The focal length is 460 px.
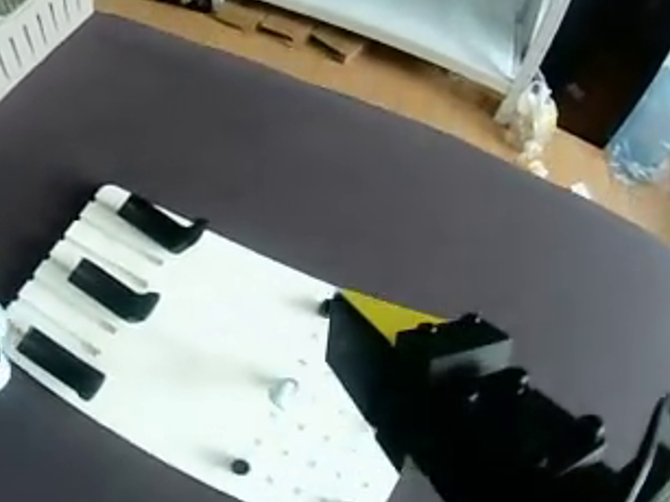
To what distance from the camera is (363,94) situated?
142.9cm

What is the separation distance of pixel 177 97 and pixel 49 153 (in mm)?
131

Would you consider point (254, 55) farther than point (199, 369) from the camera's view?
Yes

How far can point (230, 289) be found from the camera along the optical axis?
31.9 centimetres

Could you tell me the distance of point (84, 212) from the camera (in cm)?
31.5

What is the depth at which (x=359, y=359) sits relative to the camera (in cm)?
10.5

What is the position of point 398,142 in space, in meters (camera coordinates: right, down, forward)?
(0.060, -0.094, 0.411)

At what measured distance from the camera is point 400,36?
4.553 ft

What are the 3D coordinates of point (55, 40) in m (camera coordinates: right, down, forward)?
(-0.289, -0.219, 0.383)

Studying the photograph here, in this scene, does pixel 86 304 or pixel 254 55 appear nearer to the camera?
pixel 86 304

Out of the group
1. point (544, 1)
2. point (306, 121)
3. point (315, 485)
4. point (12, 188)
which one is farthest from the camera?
point (544, 1)

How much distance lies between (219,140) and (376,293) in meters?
0.183

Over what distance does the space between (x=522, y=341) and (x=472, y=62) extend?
4.155 feet

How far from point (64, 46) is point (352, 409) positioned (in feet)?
1.465

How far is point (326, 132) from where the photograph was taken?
1.317ft

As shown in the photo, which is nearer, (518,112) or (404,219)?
(404,219)

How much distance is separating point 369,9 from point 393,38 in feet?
0.462

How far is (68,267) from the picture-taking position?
11.65 inches

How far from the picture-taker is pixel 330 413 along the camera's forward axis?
0.298 meters

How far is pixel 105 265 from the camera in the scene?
30.4 centimetres

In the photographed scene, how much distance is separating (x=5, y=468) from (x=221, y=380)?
0.534 ft

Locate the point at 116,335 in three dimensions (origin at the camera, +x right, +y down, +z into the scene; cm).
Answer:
(-14.2, 6.2, 28.6)

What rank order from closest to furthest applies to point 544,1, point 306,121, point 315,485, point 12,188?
point 315,485 < point 12,188 < point 306,121 < point 544,1
